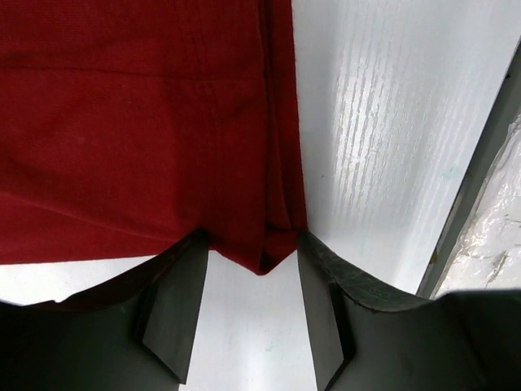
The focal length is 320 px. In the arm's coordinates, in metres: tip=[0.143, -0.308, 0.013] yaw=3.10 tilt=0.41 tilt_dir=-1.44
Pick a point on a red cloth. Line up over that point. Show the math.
Red cloth: at (149, 124)
Spot straight below the gripper: (250, 234)
Error right in the image ≈ -0.038 m
Error up in the image ≈ 0.052 m
Image right, in the arm's axes = (cos(yaw), sin(yaw)) = (cos(3.10), sin(3.10)) = (-0.999, 0.042)
Image up, in the arm's axes = (-sin(yaw), cos(yaw)) = (-0.042, -0.999)
Move = error right · image right + error up · image up = -0.038 · (-0.999, 0.042) + 0.052 · (-0.042, -0.999) = (0.036, -0.054) m
New position = tip + move = (0.143, -0.308) + (0.036, -0.054) = (0.179, -0.362) m
Length of the move = √(0.036² + (-0.054)²) = 0.065 m
Already lined up (within 0.02 m)? 0.065 ≥ 0.02, so no
